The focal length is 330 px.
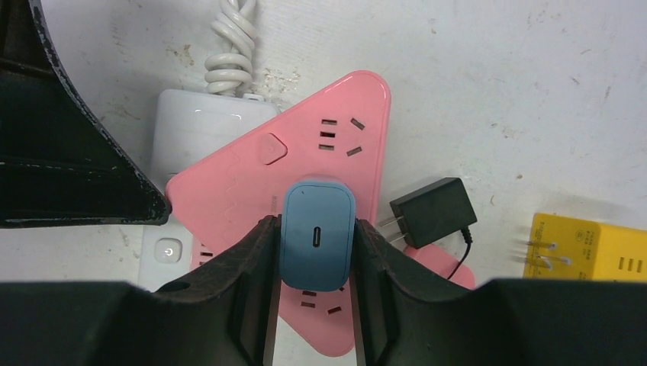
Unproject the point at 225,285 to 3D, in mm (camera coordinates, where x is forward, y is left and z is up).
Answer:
(73, 21, -23)

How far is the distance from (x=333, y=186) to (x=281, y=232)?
0.027 metres

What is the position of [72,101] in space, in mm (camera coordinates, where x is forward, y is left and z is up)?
(139, 105, 34)

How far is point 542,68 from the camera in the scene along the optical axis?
10.21 inches

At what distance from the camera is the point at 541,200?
0.262 metres

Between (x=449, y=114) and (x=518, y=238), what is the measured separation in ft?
0.371

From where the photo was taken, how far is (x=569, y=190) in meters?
0.264

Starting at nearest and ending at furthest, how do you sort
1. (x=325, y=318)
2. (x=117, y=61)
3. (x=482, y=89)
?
(x=325, y=318) → (x=117, y=61) → (x=482, y=89)

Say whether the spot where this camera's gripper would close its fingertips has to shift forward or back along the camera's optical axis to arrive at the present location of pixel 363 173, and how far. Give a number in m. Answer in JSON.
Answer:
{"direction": "forward", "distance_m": 0.027}

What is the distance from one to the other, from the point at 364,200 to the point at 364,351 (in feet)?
0.288

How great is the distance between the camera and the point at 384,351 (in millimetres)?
74

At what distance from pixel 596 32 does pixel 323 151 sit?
0.258m

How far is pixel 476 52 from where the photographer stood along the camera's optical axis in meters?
0.255

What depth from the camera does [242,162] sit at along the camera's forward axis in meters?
0.177

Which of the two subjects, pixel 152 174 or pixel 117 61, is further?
pixel 117 61

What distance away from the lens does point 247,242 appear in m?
0.107

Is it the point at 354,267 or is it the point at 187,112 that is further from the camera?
the point at 187,112

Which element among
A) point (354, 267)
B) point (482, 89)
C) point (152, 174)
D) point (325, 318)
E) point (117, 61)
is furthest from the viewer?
point (482, 89)

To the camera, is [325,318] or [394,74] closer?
[325,318]

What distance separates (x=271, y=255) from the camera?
119 millimetres

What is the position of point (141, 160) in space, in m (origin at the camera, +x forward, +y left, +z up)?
(0.236, 0.128, 0.016)

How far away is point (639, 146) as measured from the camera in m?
0.268

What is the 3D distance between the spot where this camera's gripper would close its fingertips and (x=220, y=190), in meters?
0.061

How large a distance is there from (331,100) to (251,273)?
0.110 m

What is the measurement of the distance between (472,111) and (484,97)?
0.015 m

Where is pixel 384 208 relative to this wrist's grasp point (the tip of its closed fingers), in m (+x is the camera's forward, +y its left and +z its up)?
(0.102, -0.051, -0.001)

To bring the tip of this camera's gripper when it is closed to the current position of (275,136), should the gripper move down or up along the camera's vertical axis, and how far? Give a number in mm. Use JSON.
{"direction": "up", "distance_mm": 42}
